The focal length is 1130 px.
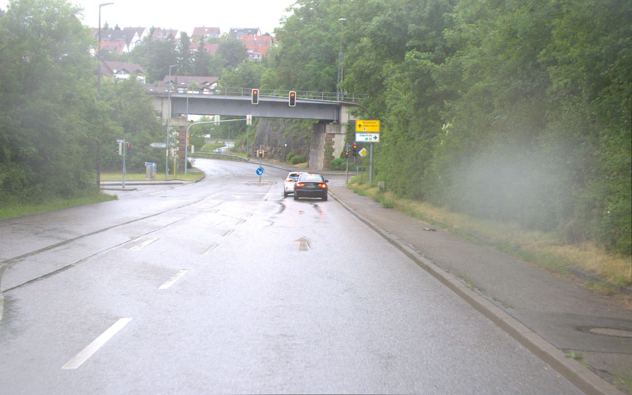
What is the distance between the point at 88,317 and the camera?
11.6 meters

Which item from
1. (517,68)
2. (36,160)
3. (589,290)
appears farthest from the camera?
(36,160)

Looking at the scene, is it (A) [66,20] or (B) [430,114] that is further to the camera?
(B) [430,114]

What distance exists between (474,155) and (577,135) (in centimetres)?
1461

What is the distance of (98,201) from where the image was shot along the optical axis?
49.1m

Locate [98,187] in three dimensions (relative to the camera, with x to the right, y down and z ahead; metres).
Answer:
(-10.73, -0.30, 56.06)

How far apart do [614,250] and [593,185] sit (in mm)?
2894

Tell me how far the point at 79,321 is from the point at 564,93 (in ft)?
59.7

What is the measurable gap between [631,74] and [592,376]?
1474 cm

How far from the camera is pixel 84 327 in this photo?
1073 centimetres

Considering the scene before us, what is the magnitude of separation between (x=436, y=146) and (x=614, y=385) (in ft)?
128

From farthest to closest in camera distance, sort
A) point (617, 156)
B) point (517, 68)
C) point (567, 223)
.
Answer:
point (517, 68) > point (567, 223) > point (617, 156)

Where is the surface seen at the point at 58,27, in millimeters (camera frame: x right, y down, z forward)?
(-9738, -6291, 42998)

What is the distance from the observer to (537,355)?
31.2ft

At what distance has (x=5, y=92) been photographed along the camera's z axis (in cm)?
4051

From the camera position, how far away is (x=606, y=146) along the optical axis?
68.1 feet

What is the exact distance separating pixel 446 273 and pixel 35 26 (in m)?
29.7

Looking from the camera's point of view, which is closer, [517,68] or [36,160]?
[517,68]

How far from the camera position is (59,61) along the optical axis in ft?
151

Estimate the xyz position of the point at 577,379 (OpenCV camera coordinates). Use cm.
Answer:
(193, 135, 826)

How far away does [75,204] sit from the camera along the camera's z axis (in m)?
44.2

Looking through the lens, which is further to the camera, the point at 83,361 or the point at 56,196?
the point at 56,196

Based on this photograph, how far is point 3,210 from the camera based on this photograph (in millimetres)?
35087
